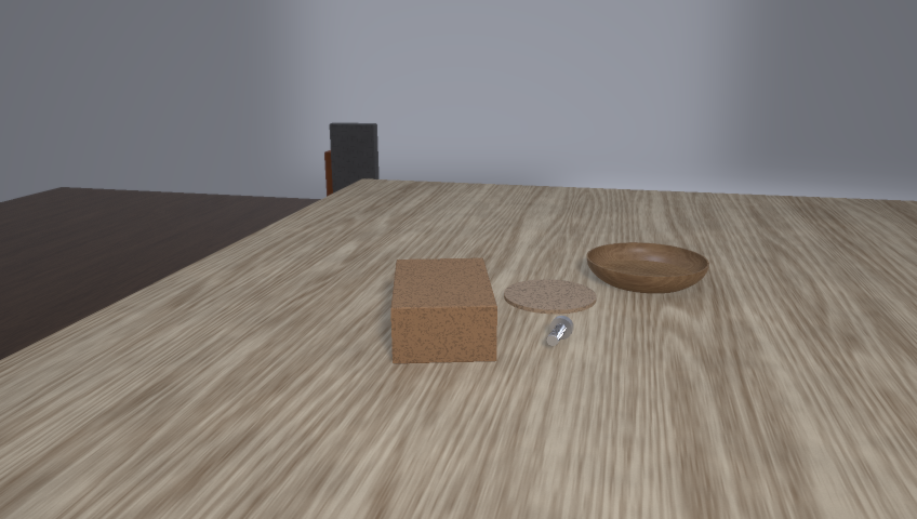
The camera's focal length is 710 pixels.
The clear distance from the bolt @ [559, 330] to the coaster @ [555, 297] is 5 centimetres.
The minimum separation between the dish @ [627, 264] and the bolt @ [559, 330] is 12 centimetres.
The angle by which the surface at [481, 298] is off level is 0 deg.
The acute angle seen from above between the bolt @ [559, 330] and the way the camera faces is 23 deg.
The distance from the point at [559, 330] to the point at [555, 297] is 11 centimetres.
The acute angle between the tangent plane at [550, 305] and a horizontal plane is 2 deg.
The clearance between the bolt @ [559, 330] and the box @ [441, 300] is 4 centimetres.
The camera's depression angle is 17 deg.
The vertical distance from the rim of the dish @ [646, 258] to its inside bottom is 2 centimetres.
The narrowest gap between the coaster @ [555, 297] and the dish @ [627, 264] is 2 centimetres.
